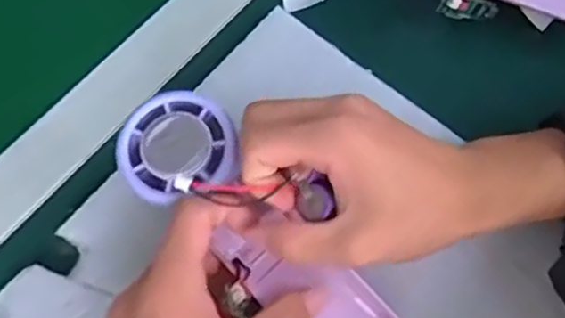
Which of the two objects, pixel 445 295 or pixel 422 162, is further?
pixel 445 295

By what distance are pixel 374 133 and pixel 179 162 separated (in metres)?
0.10

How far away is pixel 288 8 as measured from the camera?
0.41 meters

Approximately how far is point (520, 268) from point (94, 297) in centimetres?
22.2

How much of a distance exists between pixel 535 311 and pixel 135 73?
268 millimetres

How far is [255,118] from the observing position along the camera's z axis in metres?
0.31

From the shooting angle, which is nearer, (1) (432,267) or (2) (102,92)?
(1) (432,267)

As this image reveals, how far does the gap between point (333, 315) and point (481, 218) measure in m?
0.09

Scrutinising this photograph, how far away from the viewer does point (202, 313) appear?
0.29 metres

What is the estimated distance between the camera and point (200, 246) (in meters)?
0.31

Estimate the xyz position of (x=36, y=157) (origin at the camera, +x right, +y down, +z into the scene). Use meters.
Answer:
(-0.138, -0.003, 0.410)

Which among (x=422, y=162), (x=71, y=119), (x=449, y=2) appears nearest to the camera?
(x=422, y=162)

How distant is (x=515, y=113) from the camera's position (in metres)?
0.41

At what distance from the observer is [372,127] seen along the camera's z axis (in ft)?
0.96

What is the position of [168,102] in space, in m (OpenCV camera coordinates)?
(-0.054, -0.029, 0.335)

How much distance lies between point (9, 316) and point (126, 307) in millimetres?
106

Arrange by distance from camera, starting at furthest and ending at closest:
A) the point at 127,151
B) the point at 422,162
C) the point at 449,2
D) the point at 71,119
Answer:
the point at 71,119 > the point at 449,2 > the point at 127,151 > the point at 422,162

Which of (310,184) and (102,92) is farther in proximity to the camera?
(102,92)

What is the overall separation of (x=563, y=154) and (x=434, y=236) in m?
0.07

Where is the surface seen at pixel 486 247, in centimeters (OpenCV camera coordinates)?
(10.8, 4.7, 33.9)

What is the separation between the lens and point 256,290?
341 millimetres

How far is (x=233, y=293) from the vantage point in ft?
1.06

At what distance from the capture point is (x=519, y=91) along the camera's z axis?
398mm
